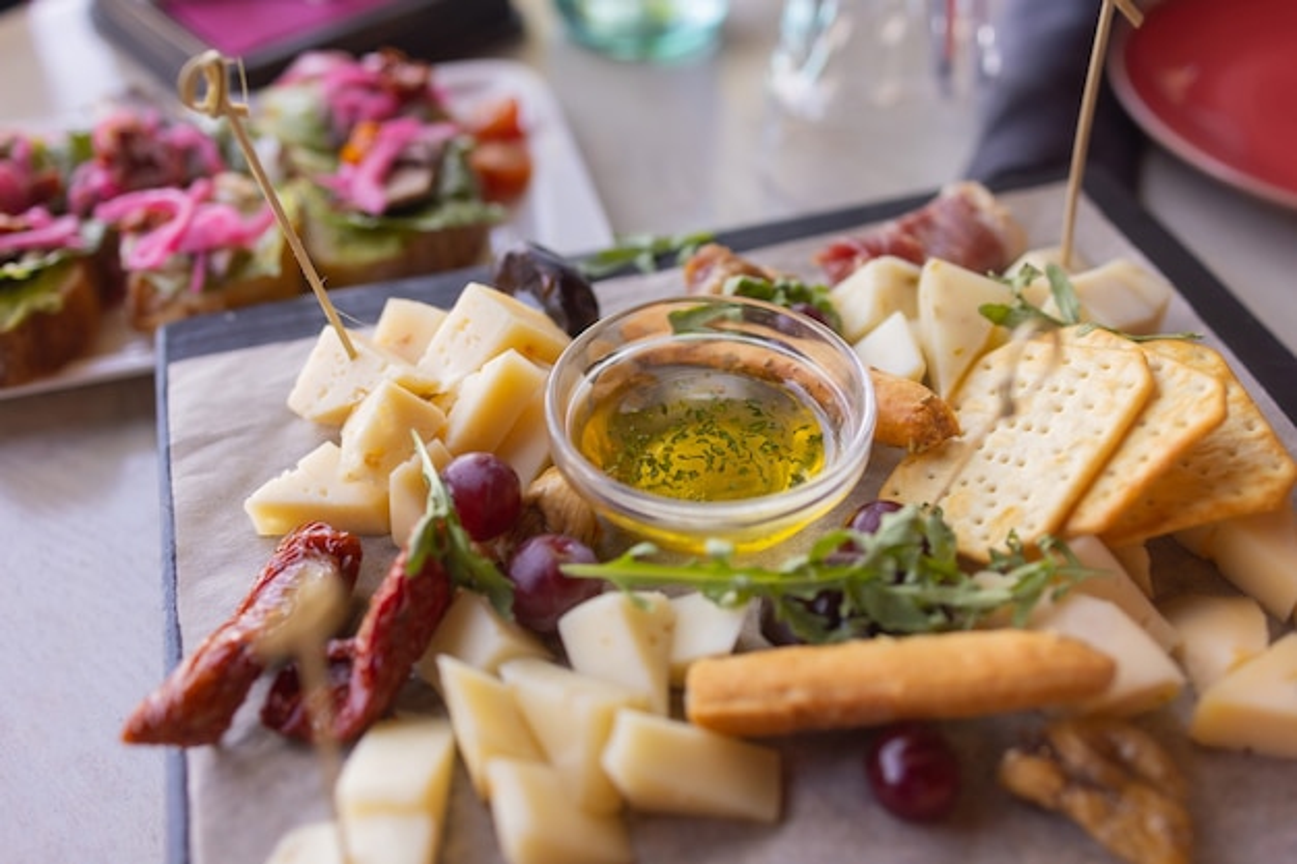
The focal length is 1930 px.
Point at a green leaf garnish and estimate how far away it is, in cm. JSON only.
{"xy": [867, 581], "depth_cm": 38.1}
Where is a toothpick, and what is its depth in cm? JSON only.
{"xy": [218, 104], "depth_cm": 40.2}
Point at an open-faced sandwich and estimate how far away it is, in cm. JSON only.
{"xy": [390, 164], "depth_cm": 56.8}
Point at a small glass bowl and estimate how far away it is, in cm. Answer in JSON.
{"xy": [711, 421], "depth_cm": 43.0}
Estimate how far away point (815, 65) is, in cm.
63.8
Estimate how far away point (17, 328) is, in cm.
49.7
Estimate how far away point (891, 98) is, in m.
0.645
